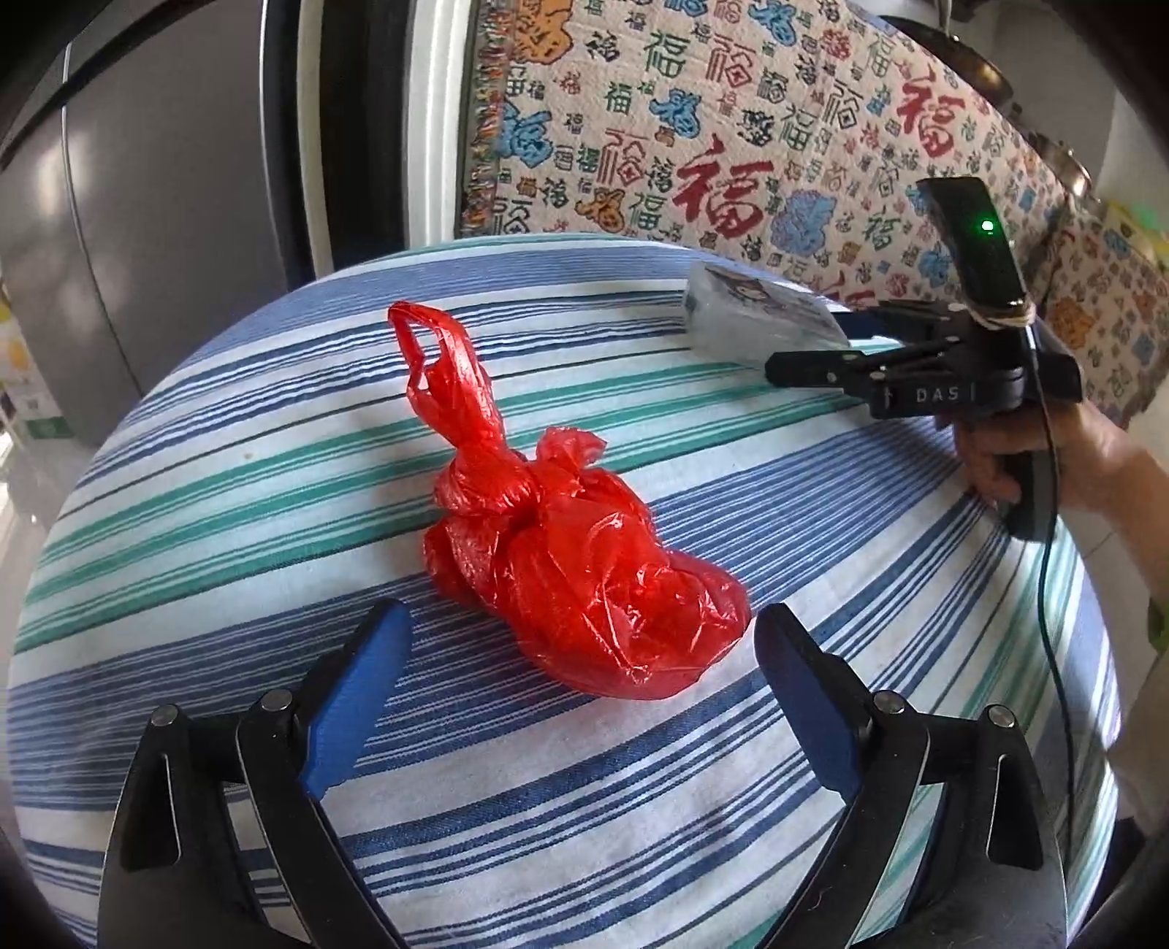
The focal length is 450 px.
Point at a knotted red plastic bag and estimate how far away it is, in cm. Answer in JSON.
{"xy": [578, 563], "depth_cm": 9.3}
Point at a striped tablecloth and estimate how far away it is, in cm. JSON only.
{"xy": [220, 468], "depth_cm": 13.1}
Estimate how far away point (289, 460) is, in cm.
13.9
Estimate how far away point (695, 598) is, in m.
0.097
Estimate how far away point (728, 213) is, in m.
0.459
